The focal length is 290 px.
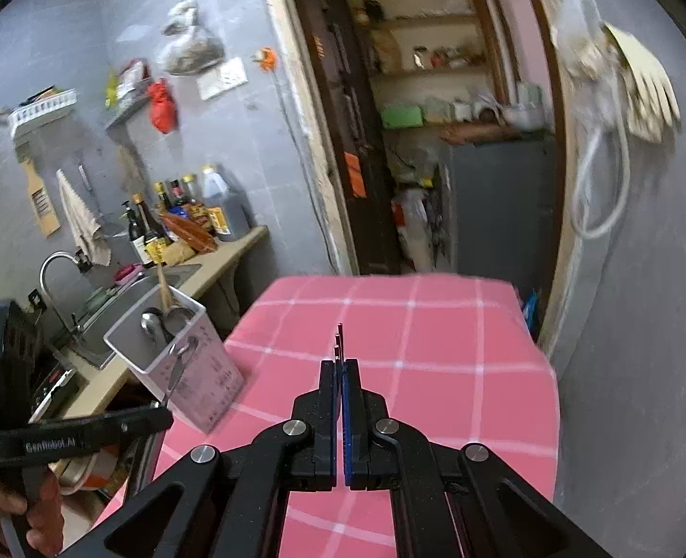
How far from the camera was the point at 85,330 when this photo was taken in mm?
631

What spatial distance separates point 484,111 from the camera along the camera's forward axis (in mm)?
1085

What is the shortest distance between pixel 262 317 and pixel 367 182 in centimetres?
120.5

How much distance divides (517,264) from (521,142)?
1.682ft

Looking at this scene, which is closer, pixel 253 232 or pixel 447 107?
pixel 253 232

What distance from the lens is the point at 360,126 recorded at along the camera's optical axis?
4.512 ft

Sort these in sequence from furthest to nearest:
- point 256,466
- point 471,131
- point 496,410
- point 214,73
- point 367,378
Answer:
point 471,131
point 214,73
point 367,378
point 496,410
point 256,466

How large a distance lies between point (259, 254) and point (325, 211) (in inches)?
11.84

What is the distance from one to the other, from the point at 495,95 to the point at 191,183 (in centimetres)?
173.4

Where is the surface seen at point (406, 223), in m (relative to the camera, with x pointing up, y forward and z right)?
(0.322, 1.653, 0.370)

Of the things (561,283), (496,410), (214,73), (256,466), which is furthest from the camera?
(561,283)

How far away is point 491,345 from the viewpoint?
1.074 ft

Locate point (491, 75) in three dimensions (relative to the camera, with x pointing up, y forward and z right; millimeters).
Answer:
(1299, 1346, 946)

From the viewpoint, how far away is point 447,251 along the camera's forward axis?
1588 mm

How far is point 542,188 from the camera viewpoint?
89.7cm

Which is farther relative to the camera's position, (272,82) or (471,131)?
(471,131)

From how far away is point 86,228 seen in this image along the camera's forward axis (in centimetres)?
66.4

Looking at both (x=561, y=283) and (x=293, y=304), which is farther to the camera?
(x=561, y=283)

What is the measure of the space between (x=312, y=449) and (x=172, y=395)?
28.4cm

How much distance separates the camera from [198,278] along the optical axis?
27.46 inches

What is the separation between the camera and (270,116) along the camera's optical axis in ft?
2.307

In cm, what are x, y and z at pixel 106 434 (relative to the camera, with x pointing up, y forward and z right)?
(-8.9, 11.0, -13.7)

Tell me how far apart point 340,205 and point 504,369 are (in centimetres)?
66.2
